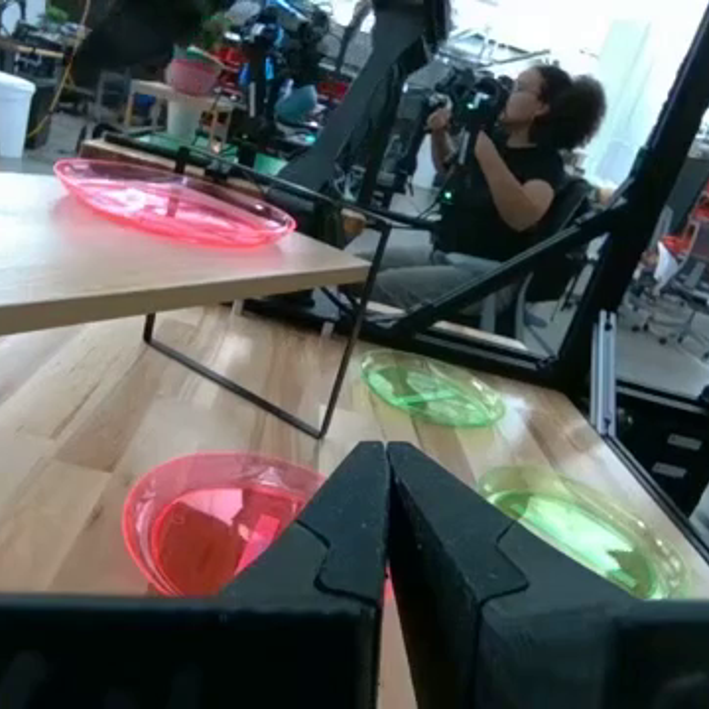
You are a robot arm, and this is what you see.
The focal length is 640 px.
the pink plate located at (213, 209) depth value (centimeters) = 45.5
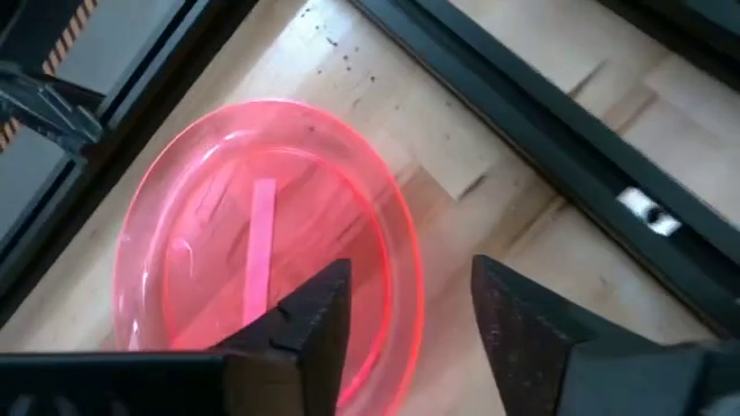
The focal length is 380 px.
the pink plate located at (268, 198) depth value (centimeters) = 17.3
